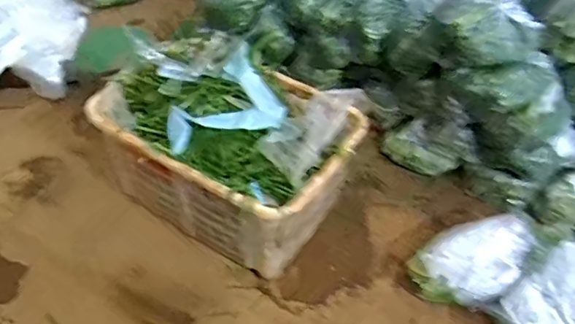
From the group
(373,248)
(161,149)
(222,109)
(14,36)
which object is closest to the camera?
(161,149)

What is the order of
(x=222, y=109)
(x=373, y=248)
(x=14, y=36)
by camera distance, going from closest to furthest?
1. (x=222, y=109)
2. (x=373, y=248)
3. (x=14, y=36)

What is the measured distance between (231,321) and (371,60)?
1.037m

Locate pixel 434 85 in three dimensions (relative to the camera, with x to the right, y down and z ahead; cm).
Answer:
(48.8, -25.3, 173.0)

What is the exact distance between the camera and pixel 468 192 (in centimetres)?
185.8

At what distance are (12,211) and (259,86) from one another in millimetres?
887

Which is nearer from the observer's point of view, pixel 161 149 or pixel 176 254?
pixel 161 149

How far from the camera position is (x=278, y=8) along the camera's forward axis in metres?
2.106

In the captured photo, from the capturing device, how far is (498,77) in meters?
1.614

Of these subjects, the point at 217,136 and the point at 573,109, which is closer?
the point at 217,136

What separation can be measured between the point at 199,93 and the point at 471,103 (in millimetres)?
859

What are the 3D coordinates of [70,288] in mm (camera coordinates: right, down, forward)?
(-632, 368, 1517)

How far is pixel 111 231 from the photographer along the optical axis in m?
1.614

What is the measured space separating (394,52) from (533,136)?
529 millimetres

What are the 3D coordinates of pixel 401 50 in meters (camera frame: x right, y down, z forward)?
(0.387, -0.377, 1.767)

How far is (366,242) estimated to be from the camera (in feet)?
5.639

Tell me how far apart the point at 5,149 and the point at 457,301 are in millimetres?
1686

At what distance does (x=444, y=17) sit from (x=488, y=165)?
0.550m

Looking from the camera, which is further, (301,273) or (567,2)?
(567,2)

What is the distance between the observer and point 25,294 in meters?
1.510

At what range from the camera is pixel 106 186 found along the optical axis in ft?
5.656

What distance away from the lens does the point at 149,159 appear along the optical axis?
1427mm

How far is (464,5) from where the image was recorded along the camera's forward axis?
1.635 m
